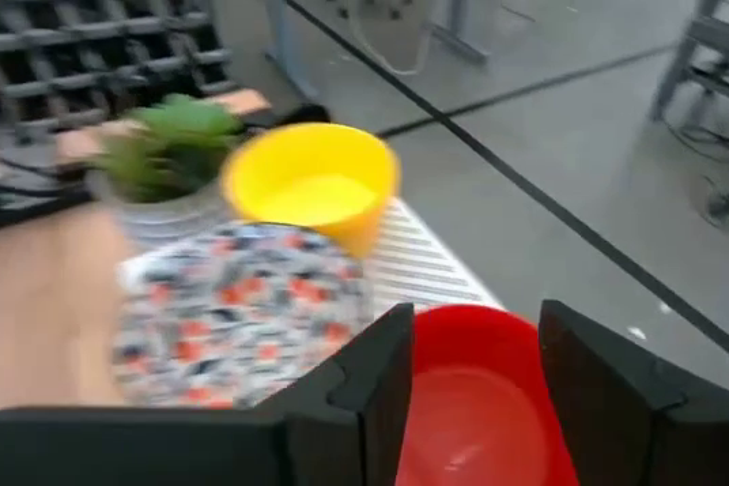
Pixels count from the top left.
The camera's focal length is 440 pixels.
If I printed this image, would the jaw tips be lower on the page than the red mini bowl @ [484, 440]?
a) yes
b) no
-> b
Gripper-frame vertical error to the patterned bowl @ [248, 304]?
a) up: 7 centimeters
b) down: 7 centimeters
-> b
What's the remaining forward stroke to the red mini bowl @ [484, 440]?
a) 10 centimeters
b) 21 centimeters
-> a
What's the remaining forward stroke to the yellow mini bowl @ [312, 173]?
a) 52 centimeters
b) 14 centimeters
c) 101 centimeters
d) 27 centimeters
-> d
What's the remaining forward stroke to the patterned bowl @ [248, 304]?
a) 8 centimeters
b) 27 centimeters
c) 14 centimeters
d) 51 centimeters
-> c
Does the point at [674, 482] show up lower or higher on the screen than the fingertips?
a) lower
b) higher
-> a
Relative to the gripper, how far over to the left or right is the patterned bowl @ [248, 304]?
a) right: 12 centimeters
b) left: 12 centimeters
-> b
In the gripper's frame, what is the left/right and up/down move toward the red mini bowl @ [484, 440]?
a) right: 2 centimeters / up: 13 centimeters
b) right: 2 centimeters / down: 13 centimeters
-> b
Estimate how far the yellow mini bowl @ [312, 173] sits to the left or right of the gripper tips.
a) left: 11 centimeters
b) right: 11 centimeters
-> a
